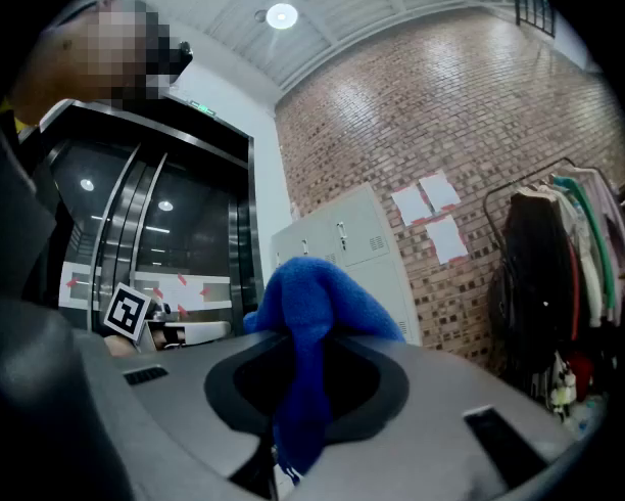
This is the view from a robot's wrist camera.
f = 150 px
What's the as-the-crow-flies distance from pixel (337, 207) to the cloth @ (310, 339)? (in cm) 93.4 centimeters
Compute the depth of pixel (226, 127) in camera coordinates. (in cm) 137.0 centimeters
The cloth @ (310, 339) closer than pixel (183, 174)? yep
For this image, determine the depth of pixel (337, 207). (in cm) 94.2 centimeters
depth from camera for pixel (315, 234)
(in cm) 102.3 centimeters
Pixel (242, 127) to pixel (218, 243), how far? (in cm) 170.7 centimeters
